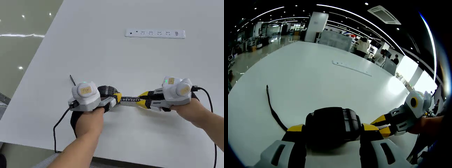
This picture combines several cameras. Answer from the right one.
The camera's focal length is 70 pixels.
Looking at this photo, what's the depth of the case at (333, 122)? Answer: It's about 77 millimetres away.
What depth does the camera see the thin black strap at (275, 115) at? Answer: 116 millimetres or so.
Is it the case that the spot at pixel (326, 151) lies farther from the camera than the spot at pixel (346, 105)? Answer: No.
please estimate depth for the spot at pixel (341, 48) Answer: Looks like 947 millimetres.
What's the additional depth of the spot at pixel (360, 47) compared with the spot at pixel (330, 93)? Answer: I'd say 2433 millimetres.
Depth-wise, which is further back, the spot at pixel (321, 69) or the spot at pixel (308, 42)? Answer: The spot at pixel (308, 42) is more distant.
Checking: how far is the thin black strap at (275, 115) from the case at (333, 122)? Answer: It's about 139 millimetres.
